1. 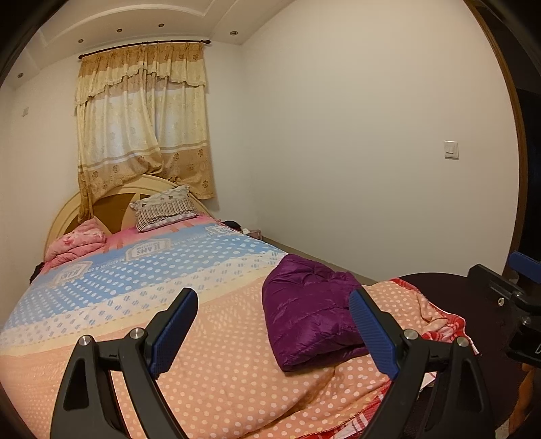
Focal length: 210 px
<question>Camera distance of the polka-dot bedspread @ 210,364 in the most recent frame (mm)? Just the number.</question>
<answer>352</answer>
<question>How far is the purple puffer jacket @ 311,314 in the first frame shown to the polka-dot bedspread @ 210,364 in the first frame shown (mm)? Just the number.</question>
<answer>236</answer>
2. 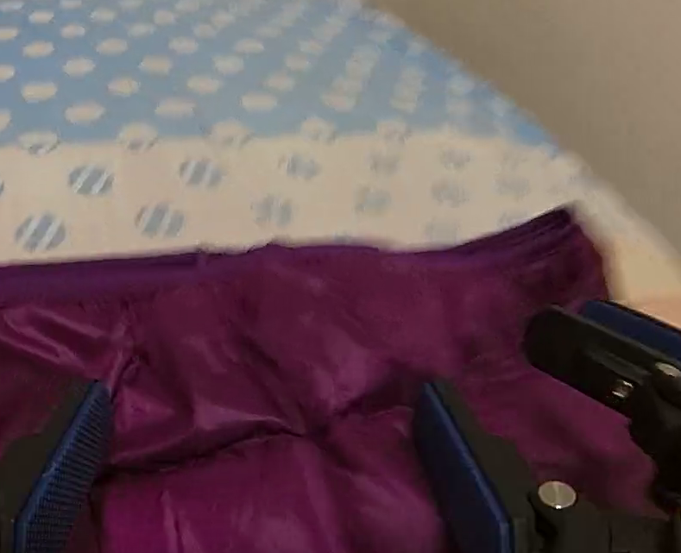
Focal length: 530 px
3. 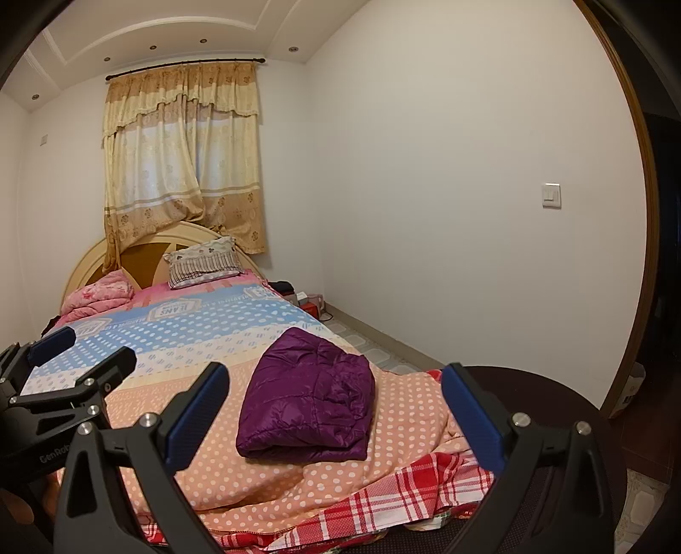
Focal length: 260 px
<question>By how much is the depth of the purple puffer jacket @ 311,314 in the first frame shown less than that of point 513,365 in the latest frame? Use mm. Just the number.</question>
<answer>600</answer>
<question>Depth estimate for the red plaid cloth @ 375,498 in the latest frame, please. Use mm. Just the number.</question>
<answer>248</answer>
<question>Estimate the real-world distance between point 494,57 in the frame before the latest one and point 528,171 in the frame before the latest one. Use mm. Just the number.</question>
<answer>1281</answer>
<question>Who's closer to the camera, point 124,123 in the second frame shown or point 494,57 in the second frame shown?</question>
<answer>point 124,123 in the second frame shown</answer>
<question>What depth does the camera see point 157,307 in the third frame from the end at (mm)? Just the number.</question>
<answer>550</answer>
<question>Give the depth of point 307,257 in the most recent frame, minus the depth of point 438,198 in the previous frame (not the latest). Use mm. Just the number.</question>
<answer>2057</answer>
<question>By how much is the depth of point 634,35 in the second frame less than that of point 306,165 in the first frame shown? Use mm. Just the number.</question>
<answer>544</answer>
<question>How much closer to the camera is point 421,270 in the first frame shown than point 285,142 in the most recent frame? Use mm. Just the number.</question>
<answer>1035</answer>
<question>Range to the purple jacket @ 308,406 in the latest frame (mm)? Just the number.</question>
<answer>382</answer>
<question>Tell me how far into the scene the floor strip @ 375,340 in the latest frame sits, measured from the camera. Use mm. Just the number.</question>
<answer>1943</answer>
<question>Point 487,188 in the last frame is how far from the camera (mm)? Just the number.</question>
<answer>930</answer>
